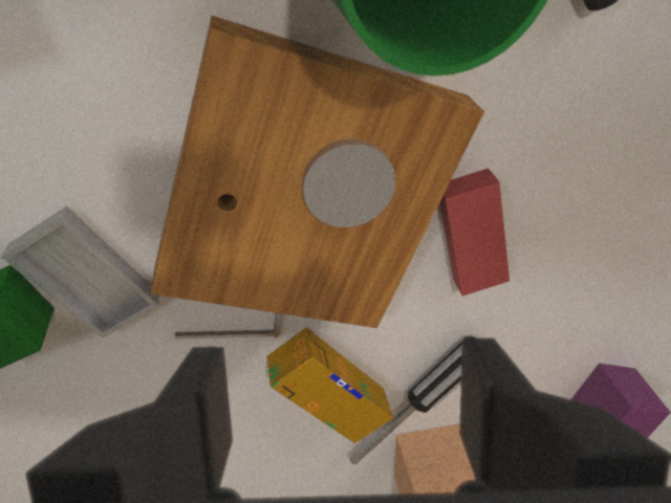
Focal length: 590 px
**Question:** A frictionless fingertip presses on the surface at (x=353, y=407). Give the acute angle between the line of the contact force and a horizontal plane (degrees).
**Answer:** 90

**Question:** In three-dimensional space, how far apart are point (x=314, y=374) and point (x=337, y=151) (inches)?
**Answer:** 6

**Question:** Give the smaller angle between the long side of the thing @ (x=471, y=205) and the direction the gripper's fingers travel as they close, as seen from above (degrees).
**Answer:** 77

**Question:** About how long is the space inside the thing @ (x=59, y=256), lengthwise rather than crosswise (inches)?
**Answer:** 3

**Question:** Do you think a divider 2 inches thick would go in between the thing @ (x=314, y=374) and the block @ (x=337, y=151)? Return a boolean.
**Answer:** false

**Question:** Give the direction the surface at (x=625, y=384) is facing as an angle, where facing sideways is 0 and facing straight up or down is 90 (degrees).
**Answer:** 0

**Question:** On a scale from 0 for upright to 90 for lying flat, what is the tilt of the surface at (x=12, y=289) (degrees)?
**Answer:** 0

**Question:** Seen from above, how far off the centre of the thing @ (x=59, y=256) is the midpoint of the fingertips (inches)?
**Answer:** 6

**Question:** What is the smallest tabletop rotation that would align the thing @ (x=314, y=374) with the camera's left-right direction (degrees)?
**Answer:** 51

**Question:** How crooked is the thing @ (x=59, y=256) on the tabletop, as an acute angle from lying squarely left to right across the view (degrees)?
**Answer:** 60

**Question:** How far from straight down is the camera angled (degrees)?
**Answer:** 36

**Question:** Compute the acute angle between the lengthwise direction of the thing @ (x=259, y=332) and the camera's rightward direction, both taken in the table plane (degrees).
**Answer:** 7

